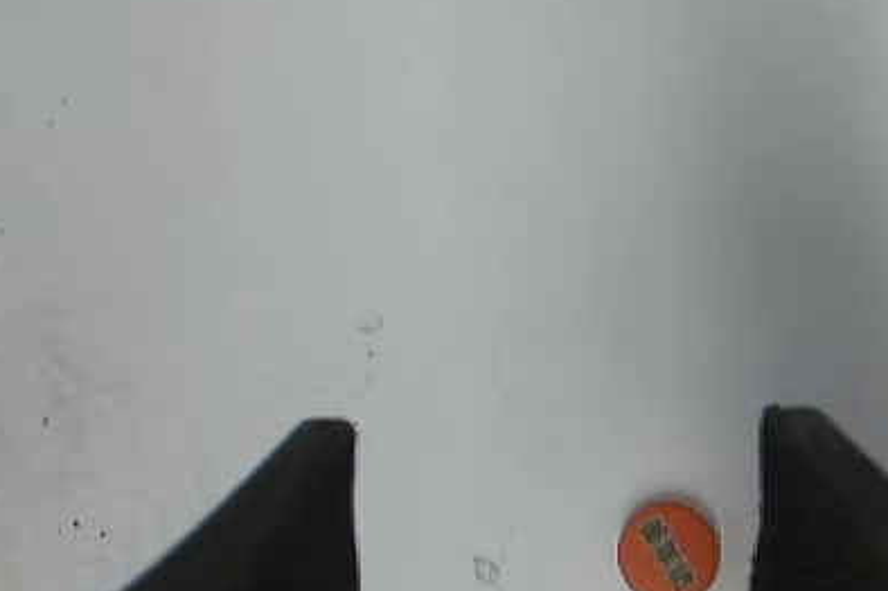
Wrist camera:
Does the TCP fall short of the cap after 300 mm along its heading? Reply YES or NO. NO
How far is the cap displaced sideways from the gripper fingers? 34 mm right
